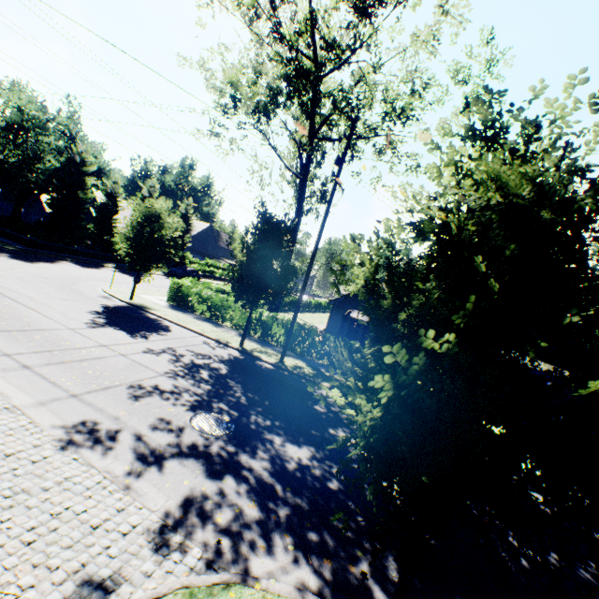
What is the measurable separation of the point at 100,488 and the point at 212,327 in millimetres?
12953

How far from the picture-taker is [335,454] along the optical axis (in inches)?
316

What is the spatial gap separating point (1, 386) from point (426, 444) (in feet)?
28.5

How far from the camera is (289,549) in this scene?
15.7 feet

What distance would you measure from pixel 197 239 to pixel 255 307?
6435 cm

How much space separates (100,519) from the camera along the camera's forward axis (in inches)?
170

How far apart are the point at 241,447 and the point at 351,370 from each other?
5270 millimetres

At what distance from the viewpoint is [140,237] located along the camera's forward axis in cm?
1756

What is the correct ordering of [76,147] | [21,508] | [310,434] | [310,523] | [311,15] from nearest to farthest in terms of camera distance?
[21,508]
[310,523]
[310,434]
[311,15]
[76,147]

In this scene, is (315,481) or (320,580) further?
(315,481)

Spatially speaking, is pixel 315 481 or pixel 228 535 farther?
pixel 315 481

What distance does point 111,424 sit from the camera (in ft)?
21.2

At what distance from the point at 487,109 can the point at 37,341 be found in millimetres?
12125

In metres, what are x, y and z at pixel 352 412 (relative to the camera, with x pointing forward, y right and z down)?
(3.55, 0.63, 1.34)

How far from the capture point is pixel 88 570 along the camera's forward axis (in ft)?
12.0

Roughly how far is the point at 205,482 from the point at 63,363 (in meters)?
5.82

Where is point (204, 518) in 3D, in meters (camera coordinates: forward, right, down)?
(4.87, -1.54, 3.57)

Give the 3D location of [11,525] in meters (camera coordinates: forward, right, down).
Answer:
(3.87, -3.72, 2.92)

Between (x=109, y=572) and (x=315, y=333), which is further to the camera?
(x=315, y=333)

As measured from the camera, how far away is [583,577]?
20.4 ft

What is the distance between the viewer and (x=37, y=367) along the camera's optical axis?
7.82 metres

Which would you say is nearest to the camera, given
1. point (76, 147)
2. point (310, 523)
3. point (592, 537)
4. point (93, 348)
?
point (592, 537)

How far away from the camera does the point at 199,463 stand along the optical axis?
20.0ft
